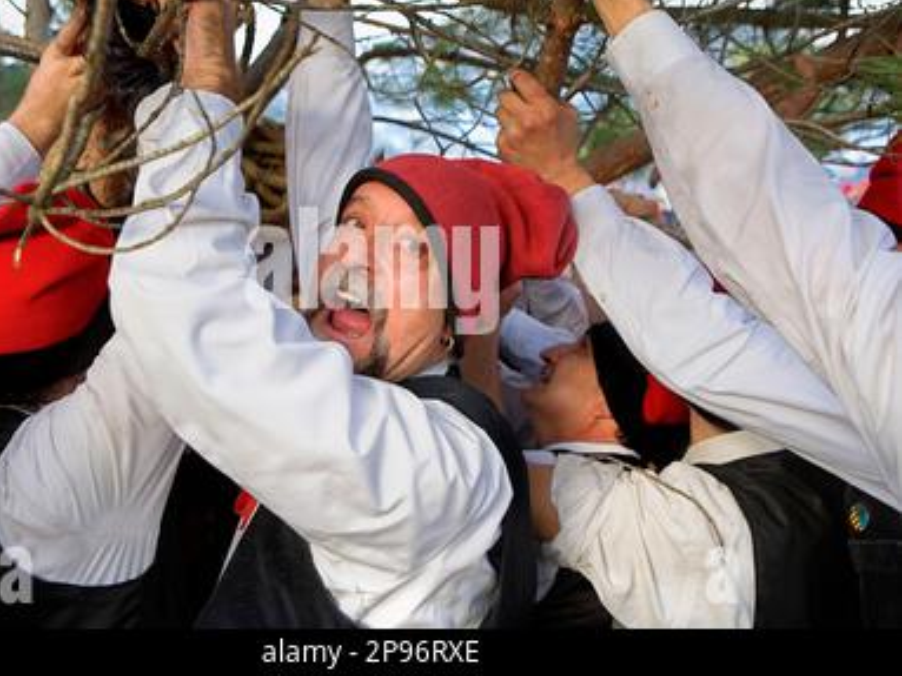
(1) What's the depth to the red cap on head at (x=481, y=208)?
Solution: 201cm
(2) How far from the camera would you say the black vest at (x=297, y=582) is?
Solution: 189cm
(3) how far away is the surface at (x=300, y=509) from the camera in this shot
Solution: 180cm
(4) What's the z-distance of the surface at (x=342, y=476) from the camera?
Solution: 178cm
